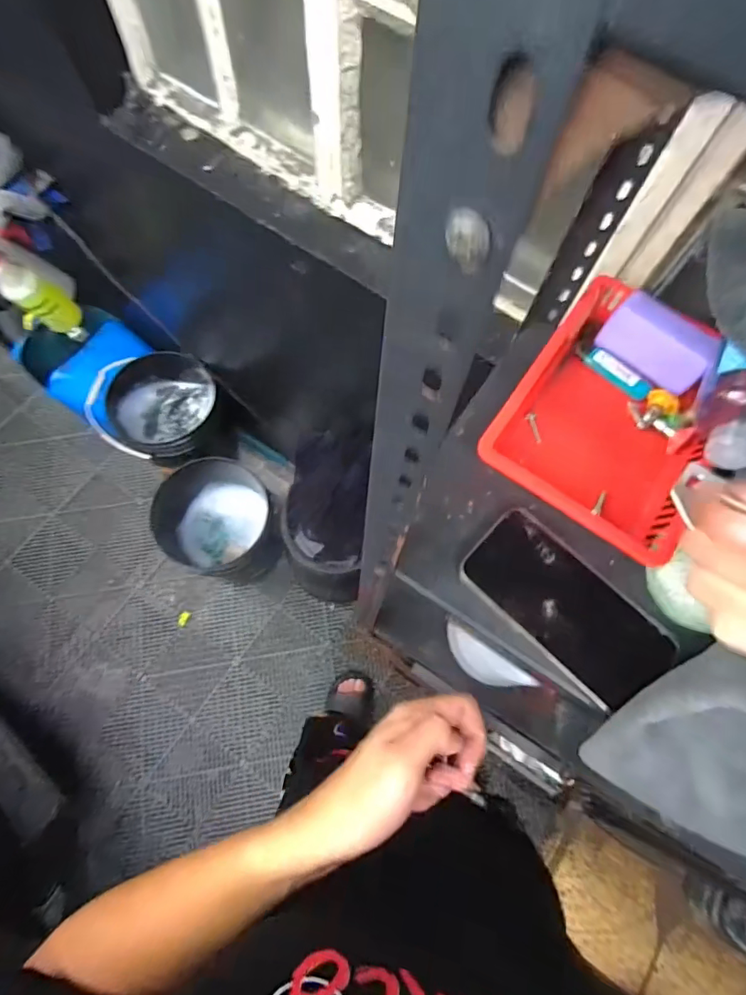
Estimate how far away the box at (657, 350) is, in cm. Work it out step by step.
Edge pixels: (612, 312), (706, 374)
Real span ≈ 10.1 cm
Span in pixels = sqrt((706 - 612)^2 + (374 - 312)^2) = 113 px
Focal length ≈ 480 px
Distance from the camera = focal length * real span / span in pixels = 480 * 10.1 / 113 = 42.9 cm
